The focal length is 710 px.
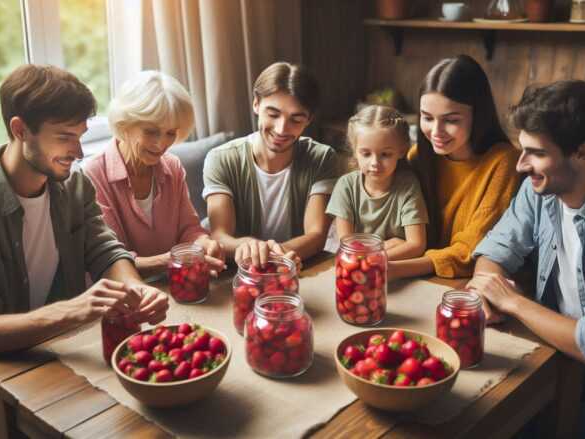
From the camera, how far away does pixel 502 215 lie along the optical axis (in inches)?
74.9

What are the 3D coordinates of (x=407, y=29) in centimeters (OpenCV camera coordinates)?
(60, -99, 372)

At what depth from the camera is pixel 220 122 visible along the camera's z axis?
3.08 metres

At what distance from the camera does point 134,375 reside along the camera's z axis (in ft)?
3.91

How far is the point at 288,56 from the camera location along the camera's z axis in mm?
3393

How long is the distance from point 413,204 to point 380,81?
7.00 feet

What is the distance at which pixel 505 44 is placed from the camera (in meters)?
3.38

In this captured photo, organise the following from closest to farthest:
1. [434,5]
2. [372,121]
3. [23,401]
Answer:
[23,401] → [372,121] → [434,5]

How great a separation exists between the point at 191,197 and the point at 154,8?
800 millimetres

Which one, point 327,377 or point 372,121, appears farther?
point 372,121

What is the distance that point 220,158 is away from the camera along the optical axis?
214 centimetres

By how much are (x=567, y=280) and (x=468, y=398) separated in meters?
0.56

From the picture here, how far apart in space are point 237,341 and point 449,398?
0.44 metres

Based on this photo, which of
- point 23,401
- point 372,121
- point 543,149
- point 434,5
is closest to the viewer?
point 23,401

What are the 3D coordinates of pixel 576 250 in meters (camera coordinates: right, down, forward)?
(0.65, 0.07, 1.63)

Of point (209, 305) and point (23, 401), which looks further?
point (209, 305)

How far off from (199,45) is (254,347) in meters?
1.98

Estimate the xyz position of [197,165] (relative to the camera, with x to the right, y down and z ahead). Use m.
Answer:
(-0.36, -0.20, 2.70)

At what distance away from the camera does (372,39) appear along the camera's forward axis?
388cm

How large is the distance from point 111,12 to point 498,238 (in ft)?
6.10

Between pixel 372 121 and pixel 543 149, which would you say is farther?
pixel 372 121

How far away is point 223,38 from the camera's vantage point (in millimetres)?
3005

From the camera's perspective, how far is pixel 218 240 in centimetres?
203
